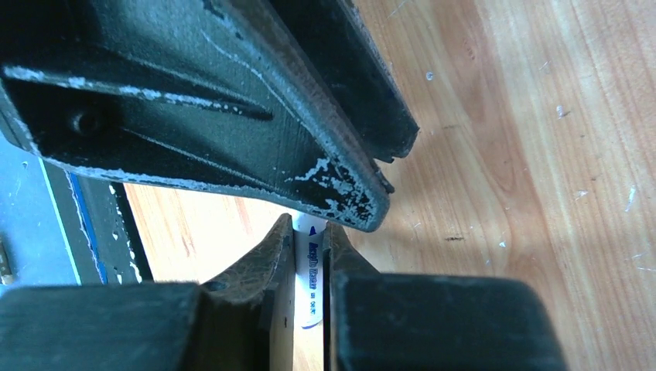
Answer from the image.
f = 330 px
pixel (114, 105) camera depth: 7.6 cm.
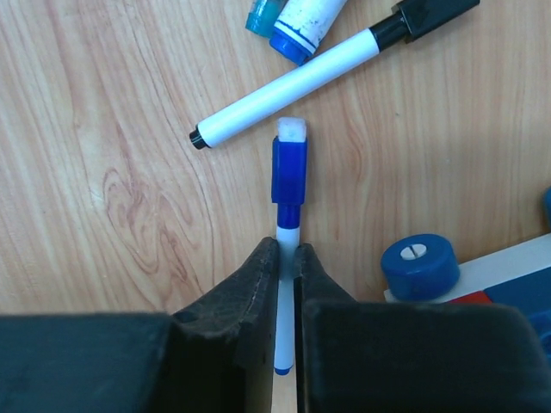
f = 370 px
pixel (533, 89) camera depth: 12.5 cm.
